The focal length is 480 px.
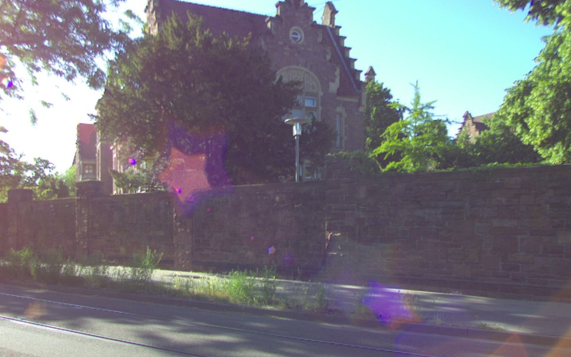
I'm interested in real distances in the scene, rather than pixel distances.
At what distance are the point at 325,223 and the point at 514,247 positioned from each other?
3.69 m

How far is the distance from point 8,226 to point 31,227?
163cm

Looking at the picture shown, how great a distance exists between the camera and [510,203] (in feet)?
29.9

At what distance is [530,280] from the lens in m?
8.81

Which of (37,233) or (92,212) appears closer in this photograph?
(92,212)

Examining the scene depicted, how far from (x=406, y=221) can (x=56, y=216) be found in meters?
12.6

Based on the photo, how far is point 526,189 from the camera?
9.00 meters

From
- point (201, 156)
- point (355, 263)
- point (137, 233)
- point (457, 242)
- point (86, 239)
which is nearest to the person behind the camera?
point (457, 242)

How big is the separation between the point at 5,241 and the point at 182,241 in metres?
10.2

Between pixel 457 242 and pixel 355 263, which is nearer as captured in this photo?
pixel 457 242

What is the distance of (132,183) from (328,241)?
1362 cm

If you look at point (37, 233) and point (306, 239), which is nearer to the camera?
point (306, 239)

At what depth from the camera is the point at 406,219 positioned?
1003 cm

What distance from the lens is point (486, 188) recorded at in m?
9.31

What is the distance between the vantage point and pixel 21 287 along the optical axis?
10994 millimetres

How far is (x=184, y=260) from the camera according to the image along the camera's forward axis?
42.3 feet

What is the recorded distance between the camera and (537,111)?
1789 centimetres

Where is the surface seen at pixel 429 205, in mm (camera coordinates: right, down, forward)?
(2787, 530, 9775)

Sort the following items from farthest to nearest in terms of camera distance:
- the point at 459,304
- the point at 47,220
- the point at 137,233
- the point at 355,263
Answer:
1. the point at 47,220
2. the point at 137,233
3. the point at 355,263
4. the point at 459,304

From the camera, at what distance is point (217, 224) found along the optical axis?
41.2 ft

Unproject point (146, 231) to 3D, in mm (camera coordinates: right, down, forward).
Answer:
(-4220, 1550, 13929)

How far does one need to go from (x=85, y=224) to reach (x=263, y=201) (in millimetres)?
7231

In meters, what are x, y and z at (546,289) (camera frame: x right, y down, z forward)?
(4.41, 1.85, 8.63)
